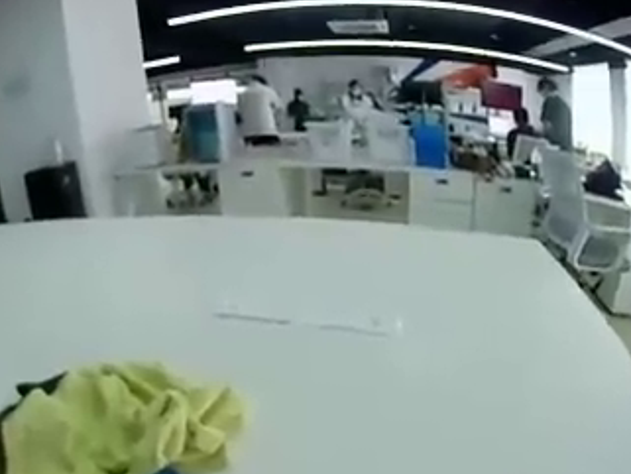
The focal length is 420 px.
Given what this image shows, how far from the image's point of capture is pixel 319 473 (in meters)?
0.344

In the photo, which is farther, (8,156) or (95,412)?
(8,156)

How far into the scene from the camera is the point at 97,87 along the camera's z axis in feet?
8.880

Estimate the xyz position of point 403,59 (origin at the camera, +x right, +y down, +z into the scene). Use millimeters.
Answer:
(1938, -3524, 7705)

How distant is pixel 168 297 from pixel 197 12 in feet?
17.242

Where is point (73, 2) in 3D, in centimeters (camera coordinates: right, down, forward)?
(-156.4, -186.0, 237.4)

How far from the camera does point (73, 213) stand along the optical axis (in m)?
2.563

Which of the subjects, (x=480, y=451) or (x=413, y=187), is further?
(x=413, y=187)

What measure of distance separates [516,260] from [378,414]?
0.663m

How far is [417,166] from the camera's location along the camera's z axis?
245.8 cm

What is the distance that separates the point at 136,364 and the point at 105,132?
288.0 centimetres

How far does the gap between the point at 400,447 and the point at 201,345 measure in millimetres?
315

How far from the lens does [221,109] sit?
240.5cm

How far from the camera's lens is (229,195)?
8.417ft

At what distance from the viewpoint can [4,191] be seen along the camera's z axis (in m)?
2.791

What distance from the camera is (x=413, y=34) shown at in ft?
21.269

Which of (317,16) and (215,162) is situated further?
(317,16)

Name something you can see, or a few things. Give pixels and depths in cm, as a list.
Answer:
- thin pale strip [305,319]: 63.8 cm
- garment [107,449]: 32.7 cm
- tabletop [457,441]: 38.8 cm
